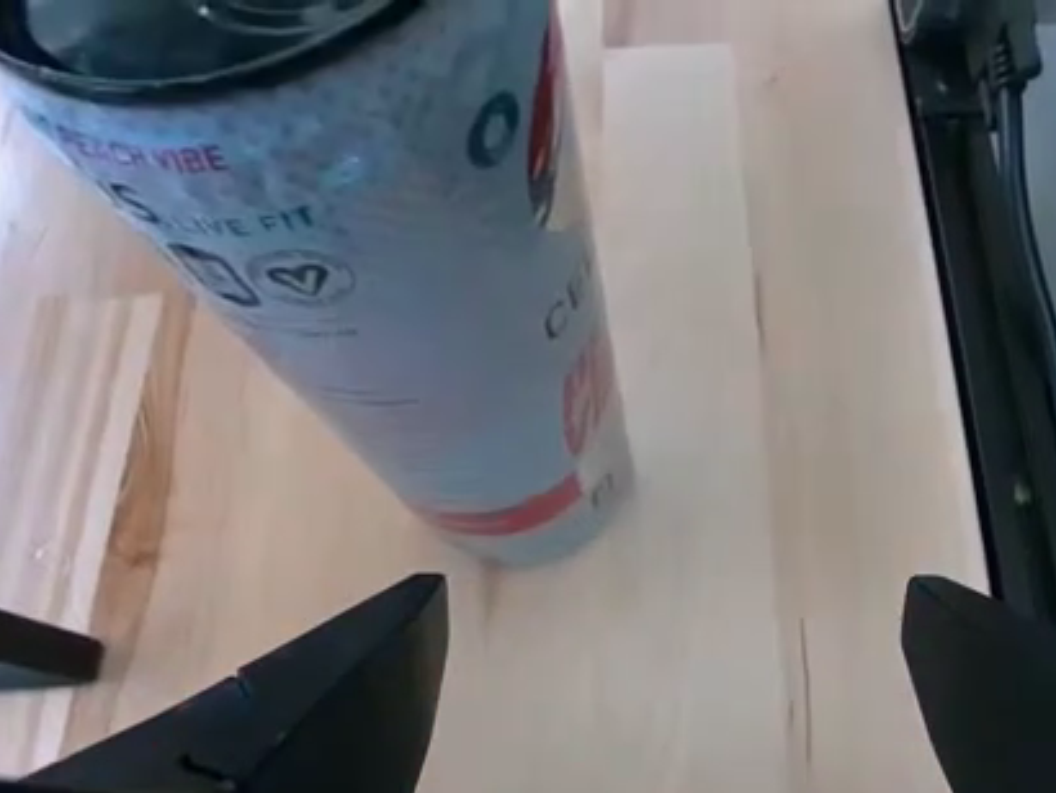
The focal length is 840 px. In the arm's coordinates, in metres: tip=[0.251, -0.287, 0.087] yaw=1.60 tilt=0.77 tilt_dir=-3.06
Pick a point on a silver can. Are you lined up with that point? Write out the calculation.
Silver can: pixel (374, 284)
Spot straight below the gripper: (676, 716)
Offset right in the image ~ -0.035 m
Offset up in the image ~ 0.032 m
Image right, in the arm's axes = (cos(yaw), sin(yaw)) = (cos(1.60), sin(1.60)) = (-0.029, 1.000)
Image up, in the arm's axes = (-sin(yaw), cos(yaw)) = (-1.000, -0.029)
Move = offset right * image right + offset up * image up = -0.035 * (-0.029, 1.000) + 0.032 * (-1.000, -0.029) = (-0.031, -0.036) m
New position = tip + move = (0.251, -0.287) + (-0.031, -0.036) = (0.220, -0.323) m
Length of the move = sqrt((-0.031)**2 + (-0.036)**2) = 0.048 m
Lined up (within 0.02 m)? 0.048 >= 0.02, so no
